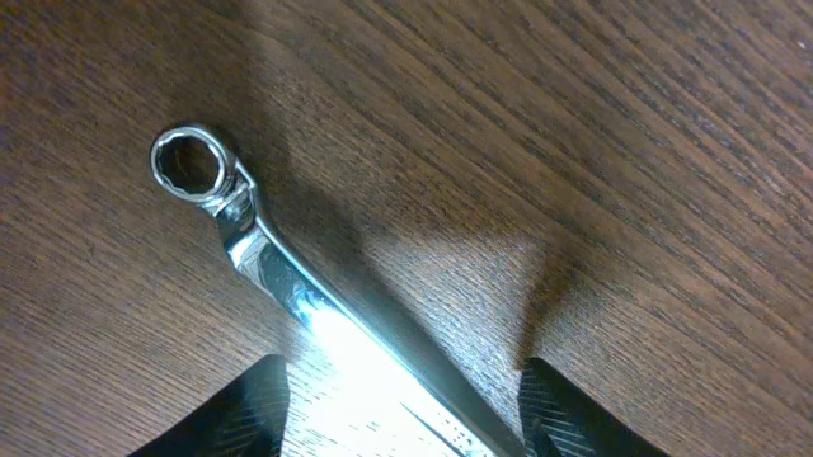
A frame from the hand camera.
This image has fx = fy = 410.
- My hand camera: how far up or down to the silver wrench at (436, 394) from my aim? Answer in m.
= down: 0.004
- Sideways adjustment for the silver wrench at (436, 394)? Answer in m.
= right: 0.008
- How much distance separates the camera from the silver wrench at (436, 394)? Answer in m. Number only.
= 0.096
